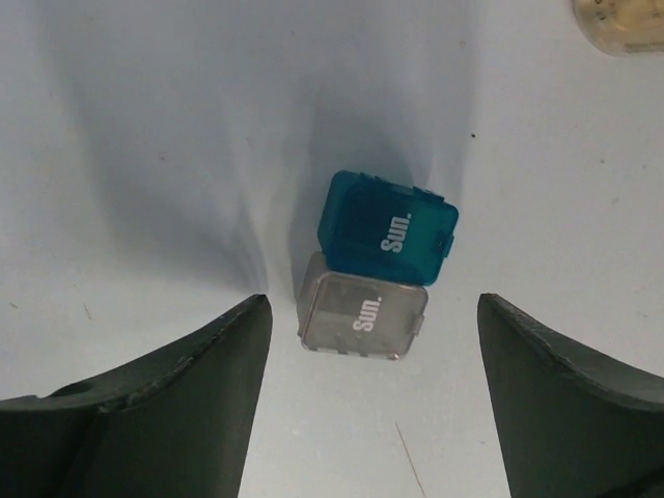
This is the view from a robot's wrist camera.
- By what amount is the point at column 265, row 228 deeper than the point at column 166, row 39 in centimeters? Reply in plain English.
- Around 2.4 centimetres deeper.
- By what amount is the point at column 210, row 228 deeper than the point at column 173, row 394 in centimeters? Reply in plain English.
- Around 6.5 centimetres deeper.
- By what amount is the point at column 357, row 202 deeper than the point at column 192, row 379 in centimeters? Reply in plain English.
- Around 3.9 centimetres deeper.
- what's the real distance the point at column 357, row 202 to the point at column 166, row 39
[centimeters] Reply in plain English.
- Roughly 6.9 centimetres in a straight line.
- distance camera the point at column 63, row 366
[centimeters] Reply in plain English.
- The depth is 15.5 centimetres.
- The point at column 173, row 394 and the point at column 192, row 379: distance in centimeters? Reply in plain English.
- Roughly 0.8 centimetres.
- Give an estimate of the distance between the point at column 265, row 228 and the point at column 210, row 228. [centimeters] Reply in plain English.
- Somewhere around 1.7 centimetres.
